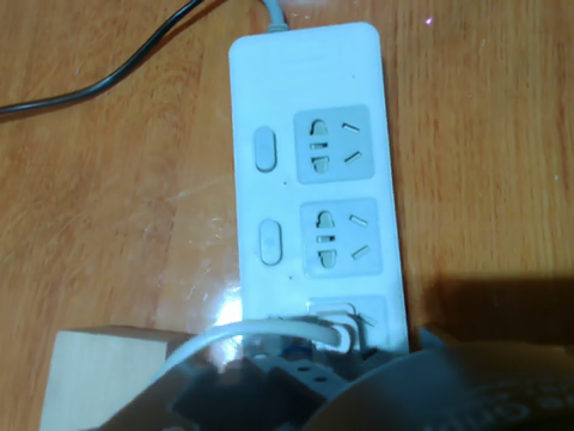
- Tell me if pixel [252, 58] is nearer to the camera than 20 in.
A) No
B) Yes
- B
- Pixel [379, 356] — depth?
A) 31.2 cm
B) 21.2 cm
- B
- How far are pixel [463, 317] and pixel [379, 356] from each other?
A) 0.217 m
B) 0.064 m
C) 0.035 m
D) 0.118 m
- B
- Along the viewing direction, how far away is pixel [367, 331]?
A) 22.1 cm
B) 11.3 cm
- A
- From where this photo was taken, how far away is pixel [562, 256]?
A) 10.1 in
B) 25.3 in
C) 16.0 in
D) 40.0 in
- A
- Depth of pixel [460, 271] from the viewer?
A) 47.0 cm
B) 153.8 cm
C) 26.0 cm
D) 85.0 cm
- C
